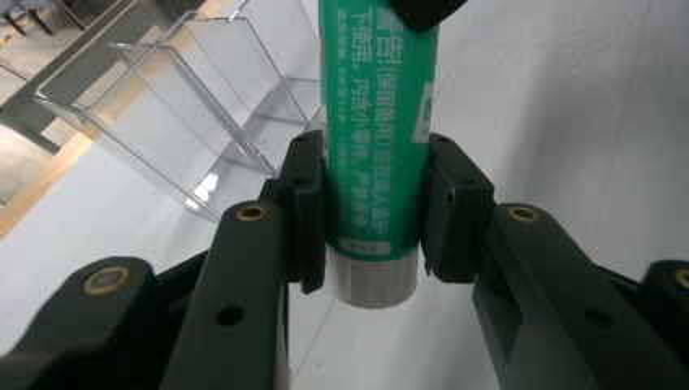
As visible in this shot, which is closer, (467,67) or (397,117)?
(397,117)

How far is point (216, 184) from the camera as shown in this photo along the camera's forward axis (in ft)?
0.740

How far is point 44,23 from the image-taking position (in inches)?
118.84

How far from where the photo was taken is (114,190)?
0.273 m

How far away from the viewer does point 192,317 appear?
52 millimetres

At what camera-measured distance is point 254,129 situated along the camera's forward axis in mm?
204

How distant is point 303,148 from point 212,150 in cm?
9.3

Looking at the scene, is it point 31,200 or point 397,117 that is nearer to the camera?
point 397,117

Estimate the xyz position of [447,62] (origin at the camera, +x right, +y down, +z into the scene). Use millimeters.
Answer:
(67, -86, 227)

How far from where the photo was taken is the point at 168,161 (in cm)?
16.0

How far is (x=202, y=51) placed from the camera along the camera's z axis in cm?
15.9

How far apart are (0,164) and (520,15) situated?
2.442 m

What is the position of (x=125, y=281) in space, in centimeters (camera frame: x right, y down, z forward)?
(-3.7, 1.4, 5.8)

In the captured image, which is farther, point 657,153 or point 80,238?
point 80,238

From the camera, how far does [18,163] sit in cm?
174.6

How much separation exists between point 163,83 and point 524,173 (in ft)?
0.550

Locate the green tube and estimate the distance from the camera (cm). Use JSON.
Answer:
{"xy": [374, 129], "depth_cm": 8.4}

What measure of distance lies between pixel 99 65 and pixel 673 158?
26.6 centimetres
